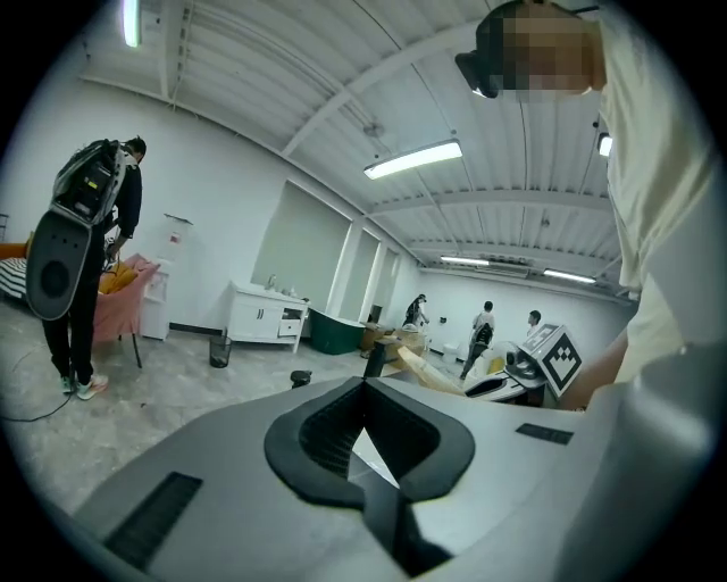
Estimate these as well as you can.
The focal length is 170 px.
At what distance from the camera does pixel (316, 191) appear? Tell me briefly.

Roughly 2.79 m.

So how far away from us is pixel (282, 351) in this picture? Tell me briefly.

Looks like 2.32 m.

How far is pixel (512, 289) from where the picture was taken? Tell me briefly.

Somewhere near 3.77 m.

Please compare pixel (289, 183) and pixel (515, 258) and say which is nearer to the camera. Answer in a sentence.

That's pixel (289, 183).

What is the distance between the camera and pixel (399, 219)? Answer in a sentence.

Its depth is about 3.71 m.

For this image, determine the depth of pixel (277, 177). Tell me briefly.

Maybe 2.24 m.

